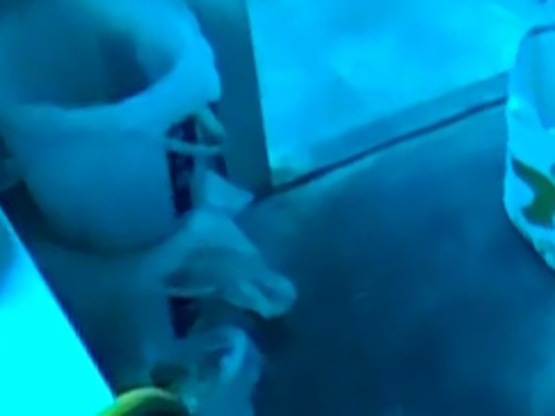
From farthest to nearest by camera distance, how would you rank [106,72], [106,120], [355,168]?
[355,168] > [106,72] > [106,120]

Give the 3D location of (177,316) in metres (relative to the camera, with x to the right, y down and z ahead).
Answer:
(-0.120, 0.132, 1.622)

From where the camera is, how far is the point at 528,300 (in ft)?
5.63

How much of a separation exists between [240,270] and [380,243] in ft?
0.72

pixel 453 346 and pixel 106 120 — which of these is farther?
pixel 453 346

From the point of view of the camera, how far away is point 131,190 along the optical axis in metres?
1.53

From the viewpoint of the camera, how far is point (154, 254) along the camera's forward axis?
1599 millimetres

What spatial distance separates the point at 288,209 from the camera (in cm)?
187.8

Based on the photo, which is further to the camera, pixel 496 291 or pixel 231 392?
pixel 496 291

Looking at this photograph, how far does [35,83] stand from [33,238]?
17.5cm

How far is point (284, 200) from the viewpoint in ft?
6.20

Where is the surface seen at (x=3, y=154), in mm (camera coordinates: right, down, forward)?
(-292, -56, 1490)

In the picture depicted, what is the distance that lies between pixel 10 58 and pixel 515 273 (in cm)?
69.8

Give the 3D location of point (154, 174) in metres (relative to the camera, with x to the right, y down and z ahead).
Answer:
(-0.137, -0.036, 1.526)

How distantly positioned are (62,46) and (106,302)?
0.29 metres

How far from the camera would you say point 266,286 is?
5.642 ft

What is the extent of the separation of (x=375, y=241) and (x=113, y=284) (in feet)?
1.32

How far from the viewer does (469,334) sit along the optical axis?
1673 millimetres

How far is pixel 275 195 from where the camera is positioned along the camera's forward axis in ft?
6.21

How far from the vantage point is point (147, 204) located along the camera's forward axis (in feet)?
5.11

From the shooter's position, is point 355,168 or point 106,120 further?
point 355,168

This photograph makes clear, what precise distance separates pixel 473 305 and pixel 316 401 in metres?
0.27

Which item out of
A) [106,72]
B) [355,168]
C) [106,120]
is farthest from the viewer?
[355,168]
